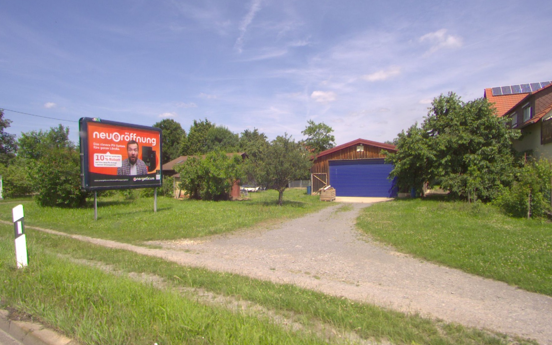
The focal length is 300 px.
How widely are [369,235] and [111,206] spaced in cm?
1468

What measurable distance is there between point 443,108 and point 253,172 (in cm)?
1359

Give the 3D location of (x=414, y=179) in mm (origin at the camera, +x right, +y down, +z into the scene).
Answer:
(9581, 486, 21318)

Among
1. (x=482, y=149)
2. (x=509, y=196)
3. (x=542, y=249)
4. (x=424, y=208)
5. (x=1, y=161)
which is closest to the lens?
(x=542, y=249)

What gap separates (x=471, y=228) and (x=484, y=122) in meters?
11.3

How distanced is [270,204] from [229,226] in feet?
23.4

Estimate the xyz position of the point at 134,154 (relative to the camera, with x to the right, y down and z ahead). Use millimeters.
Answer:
(-6506, -796, 13887)

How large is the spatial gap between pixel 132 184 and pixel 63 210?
4.82 meters

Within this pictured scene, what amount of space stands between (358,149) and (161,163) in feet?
58.2

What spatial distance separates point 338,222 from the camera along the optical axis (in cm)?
1307

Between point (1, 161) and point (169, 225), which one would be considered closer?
point (169, 225)

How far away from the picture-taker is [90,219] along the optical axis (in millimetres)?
12503

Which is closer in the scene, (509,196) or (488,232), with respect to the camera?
(488,232)

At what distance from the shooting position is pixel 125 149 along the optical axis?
1349cm

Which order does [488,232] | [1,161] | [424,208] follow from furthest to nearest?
[1,161] > [424,208] > [488,232]

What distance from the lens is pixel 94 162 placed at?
40.4 feet

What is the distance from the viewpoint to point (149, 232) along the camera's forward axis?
997 cm

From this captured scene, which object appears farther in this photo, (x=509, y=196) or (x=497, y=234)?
(x=509, y=196)

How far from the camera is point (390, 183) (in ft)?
85.6

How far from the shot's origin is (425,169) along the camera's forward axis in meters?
20.3

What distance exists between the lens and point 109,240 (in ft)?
30.0

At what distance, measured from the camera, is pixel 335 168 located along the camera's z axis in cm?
2836

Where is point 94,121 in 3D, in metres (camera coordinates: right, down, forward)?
(-7.42, -1.98, 12.30)
